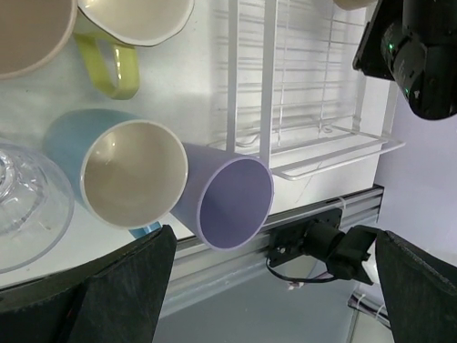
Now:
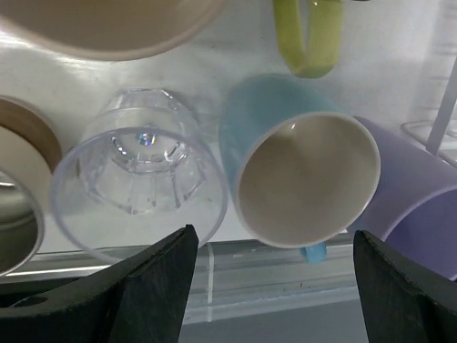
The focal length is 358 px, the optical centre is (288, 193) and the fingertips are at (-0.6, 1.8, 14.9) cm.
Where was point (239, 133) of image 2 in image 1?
[67, 150]
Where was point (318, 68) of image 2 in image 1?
[128, 91]
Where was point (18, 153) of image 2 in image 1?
out of view
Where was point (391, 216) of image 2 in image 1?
[200, 190]
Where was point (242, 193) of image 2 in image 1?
[89, 199]
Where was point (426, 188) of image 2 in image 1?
[219, 164]
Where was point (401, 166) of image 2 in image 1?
[203, 157]
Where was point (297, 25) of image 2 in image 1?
[104, 66]
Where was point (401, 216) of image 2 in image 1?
[205, 189]
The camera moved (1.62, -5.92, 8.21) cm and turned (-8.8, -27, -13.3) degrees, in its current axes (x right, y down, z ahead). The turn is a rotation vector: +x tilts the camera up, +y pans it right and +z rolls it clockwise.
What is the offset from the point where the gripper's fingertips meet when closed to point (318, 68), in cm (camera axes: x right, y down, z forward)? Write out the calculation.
Match in image 1: (128, 91)
Lens distortion: small
Corrected for the turn = (128, 91) rotated by (8.8, 27, 13.3) degrees = (334, 23)
Shift in y = 23 - 68 = -45 px
Pixels from centre = 23 - 193 = -170 px
Depth = (focal length · move down - pixels from centre · move ahead) / shift = (358 · (-5.92) - (-170) · 8.21) / (-45) = (-2119.36 - (-1395.7)) / (-45) = -723.66 / (-45) = 16.1 cm
Right of the camera = (x - centre x) · depth / focal length = (318 - 288) · 16.1 / 358 = 1.3 cm
Down from the camera = (y - centre y) · depth / focal length = (68 - 193) · 16.1 / 358 = -5.6 cm
From the fingertips = (right, down, depth) - fingertips = (1.3, -5.6, 16.1) - (-0.6, 1.8, 14.9) = (1.9, -7.4, 1.2) cm
Between the fingers? no
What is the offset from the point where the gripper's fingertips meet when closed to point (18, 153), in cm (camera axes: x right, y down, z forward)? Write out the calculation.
Match in image 1: out of view, so can't triangulate
Estimated depth ≈ 18.4 cm
Right of the camera ≈ -14.1 cm
Down from the camera ≈ -2.1 cm
From the fingertips = (right, down, depth) - fingertips = (-14.1, -2.1, 18.4) - (-0.6, 1.8, 14.9) = (-13.5, -3.9, 3.5) cm
Between the fingers? no
